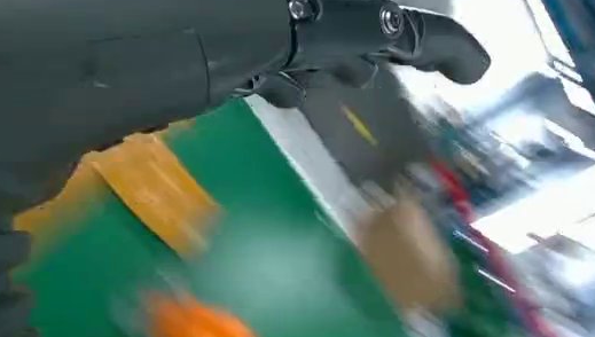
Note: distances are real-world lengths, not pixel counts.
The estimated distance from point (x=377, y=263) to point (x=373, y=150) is 29.2 cm.
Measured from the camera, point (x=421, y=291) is 95.0 cm away.
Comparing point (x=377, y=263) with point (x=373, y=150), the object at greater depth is point (x=373, y=150).
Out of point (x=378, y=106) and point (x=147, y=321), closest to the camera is point (x=147, y=321).
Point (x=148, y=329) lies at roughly 43.2 cm from the camera.
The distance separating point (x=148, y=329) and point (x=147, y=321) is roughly 0.8 cm.
